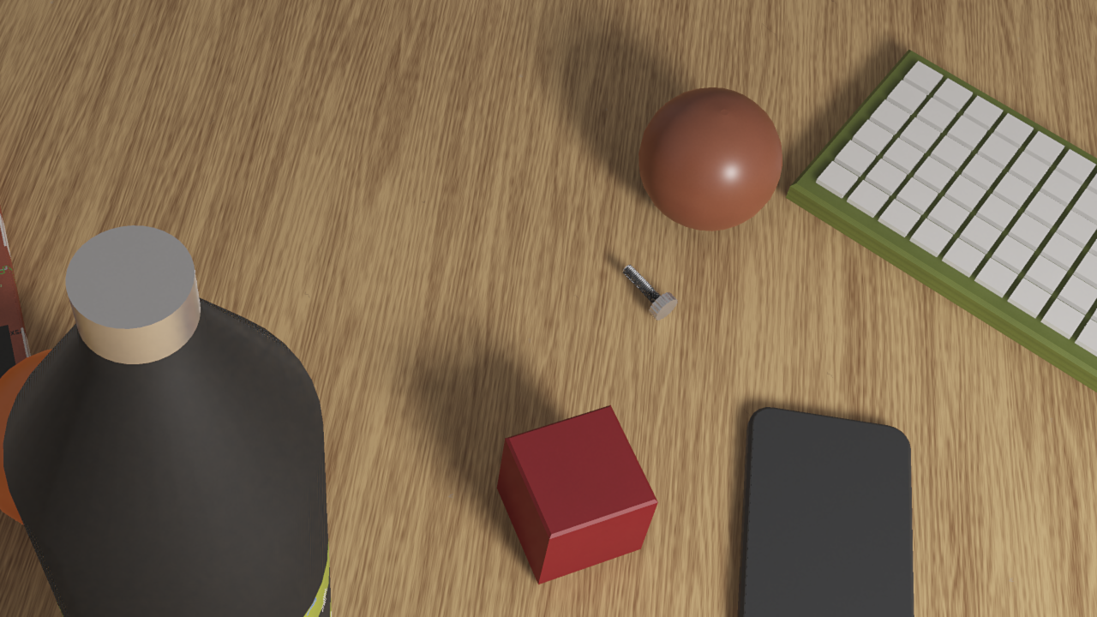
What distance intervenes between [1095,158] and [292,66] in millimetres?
437

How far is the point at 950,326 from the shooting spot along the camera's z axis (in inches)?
29.97

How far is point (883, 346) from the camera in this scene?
2.461 feet

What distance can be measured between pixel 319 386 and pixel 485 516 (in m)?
0.101

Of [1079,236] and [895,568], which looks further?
[1079,236]

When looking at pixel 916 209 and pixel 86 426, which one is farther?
pixel 916 209

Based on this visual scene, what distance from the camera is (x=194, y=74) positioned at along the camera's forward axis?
31.53 inches

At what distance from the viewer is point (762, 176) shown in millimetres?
733

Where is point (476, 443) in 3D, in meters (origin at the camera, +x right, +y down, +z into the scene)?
(-0.033, 0.062, 0.697)

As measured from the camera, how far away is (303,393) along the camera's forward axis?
42.7cm

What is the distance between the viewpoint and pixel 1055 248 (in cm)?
77.4

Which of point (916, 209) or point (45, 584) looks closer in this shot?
point (45, 584)

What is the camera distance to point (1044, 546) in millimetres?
698

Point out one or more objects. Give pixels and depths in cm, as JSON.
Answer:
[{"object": "bottle", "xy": [169, 449], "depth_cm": 38.3}, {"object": "ball", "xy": [710, 158], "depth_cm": 72.3}]

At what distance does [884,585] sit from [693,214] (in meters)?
0.199

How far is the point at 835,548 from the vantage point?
677 mm

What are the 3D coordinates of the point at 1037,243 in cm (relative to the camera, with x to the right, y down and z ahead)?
(25.2, -3.3, 77.5)

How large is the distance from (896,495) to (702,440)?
92 millimetres
